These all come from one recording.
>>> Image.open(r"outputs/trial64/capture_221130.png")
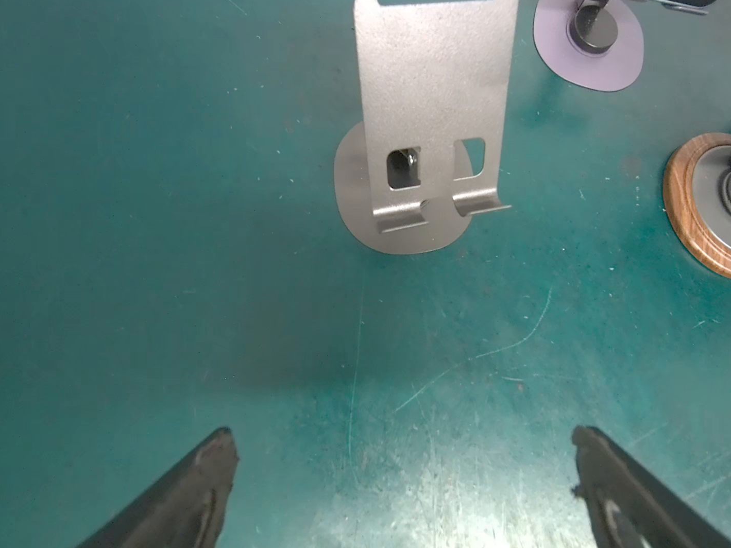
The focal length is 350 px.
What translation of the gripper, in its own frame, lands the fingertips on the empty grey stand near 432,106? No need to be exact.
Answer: right: 12 mm; up: 76 mm; forward: 79 mm
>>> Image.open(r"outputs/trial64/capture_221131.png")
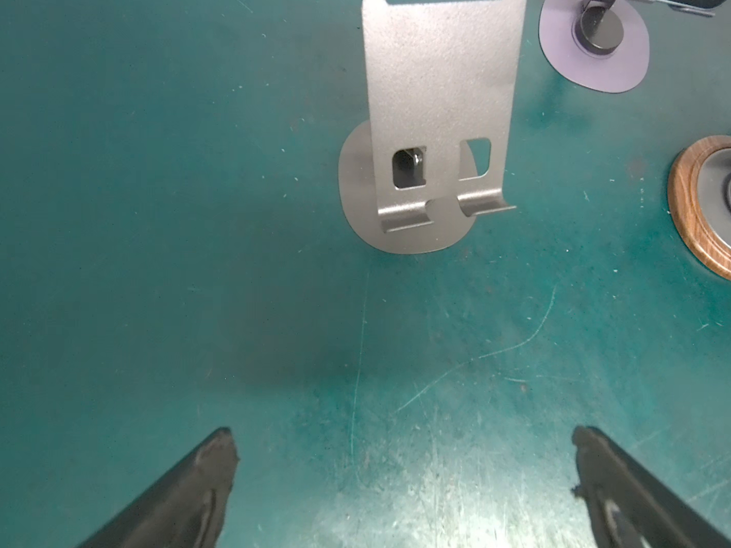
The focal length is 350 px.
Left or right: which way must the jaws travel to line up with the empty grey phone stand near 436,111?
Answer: right
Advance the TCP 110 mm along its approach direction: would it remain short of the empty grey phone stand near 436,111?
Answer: no
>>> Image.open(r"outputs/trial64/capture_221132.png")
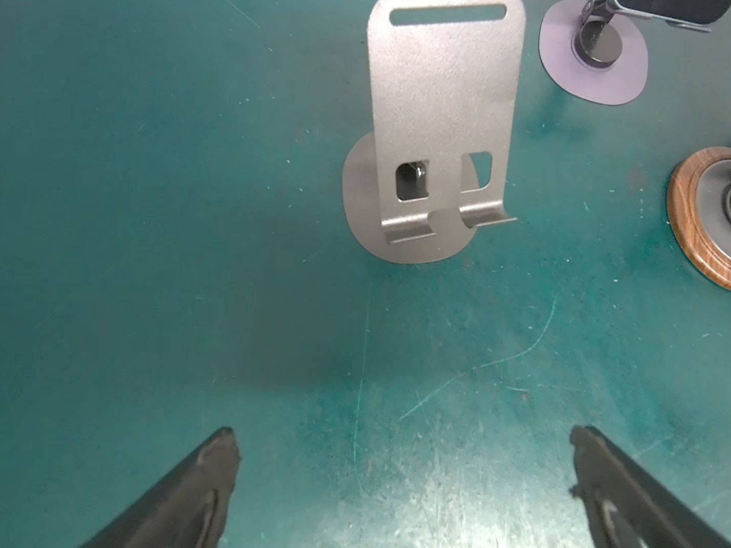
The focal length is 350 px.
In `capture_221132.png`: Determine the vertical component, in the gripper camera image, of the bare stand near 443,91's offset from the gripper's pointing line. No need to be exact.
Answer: up: 81 mm
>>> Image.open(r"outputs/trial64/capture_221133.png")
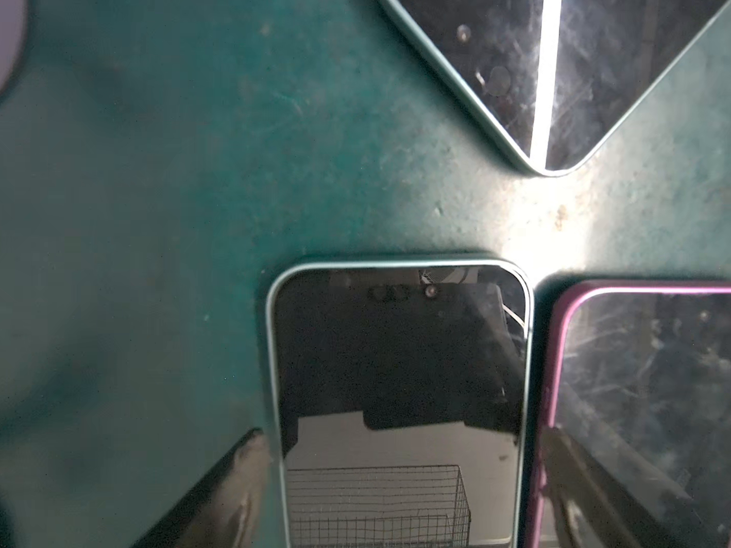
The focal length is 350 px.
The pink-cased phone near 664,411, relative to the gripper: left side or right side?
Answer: right
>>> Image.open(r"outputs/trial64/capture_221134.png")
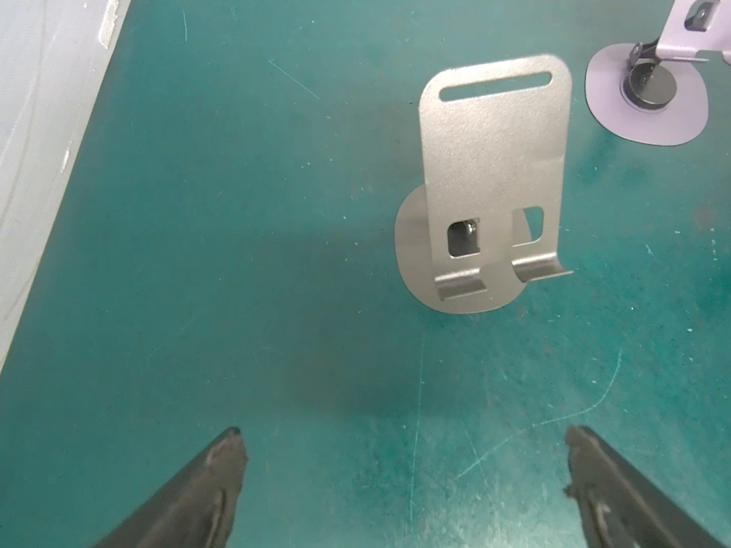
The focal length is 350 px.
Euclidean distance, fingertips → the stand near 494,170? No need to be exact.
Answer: approximately 100 mm
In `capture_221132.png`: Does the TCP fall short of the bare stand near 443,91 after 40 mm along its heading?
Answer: yes
